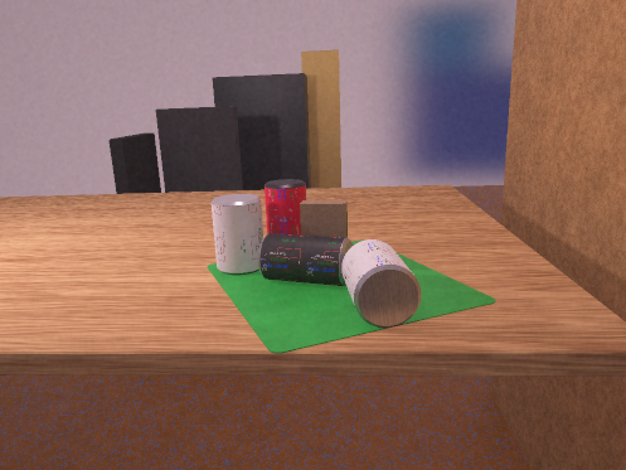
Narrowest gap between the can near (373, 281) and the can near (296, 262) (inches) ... 0.2 inches
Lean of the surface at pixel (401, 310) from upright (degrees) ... 0 deg
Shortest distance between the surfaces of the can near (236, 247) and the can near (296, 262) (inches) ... 0.9 inches
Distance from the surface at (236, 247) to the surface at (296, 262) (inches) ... 4.3 inches
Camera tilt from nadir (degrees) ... 75 deg
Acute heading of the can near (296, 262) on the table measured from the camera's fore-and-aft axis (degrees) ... 71 deg
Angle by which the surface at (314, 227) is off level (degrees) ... 90 deg
